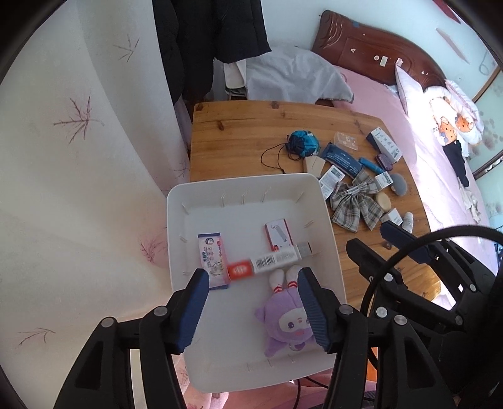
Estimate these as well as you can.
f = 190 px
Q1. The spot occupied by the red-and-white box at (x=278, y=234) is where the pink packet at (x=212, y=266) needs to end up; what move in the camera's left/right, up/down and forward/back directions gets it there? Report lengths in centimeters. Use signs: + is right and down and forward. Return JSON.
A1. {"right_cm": 11.9, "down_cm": -5.2, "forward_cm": 3.4}

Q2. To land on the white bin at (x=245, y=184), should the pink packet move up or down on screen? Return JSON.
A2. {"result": "up"}

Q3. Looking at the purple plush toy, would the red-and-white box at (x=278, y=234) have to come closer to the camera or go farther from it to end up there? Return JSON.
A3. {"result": "closer"}

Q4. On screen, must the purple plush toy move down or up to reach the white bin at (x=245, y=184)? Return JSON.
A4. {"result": "up"}

